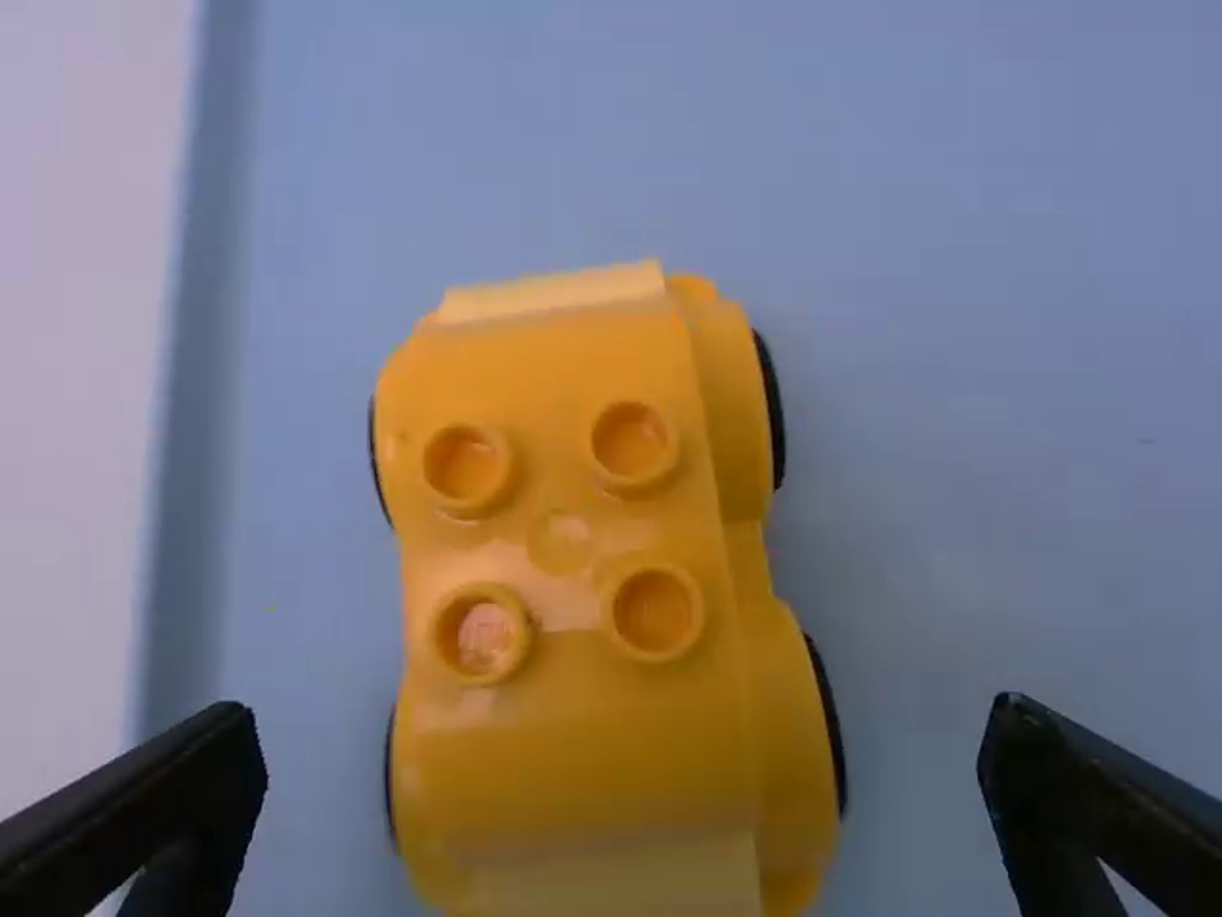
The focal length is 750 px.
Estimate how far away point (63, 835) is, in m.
0.064
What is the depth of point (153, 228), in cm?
16.2
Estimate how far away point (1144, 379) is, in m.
0.134
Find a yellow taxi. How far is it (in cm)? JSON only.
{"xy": [564, 734], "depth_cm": 7.6}
